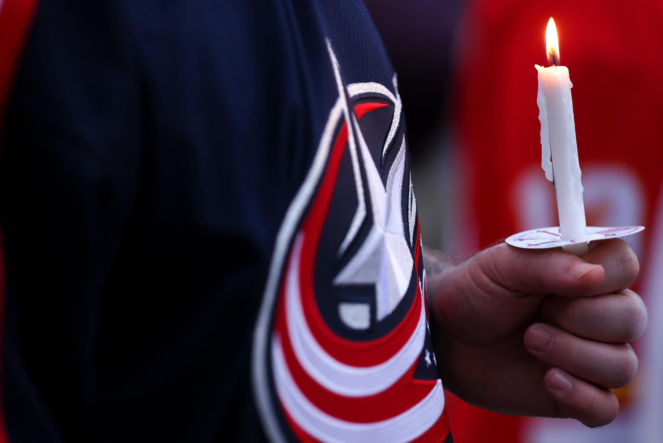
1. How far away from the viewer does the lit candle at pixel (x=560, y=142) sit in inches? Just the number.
11.6
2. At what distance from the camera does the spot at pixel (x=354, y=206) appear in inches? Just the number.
12.3
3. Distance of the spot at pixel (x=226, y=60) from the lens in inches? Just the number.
11.3
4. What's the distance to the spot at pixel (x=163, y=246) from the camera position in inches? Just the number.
11.0
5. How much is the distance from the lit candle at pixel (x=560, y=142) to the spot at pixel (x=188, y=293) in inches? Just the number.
7.1
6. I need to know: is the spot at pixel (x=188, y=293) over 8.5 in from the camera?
yes
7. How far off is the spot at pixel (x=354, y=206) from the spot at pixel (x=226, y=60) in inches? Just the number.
3.5
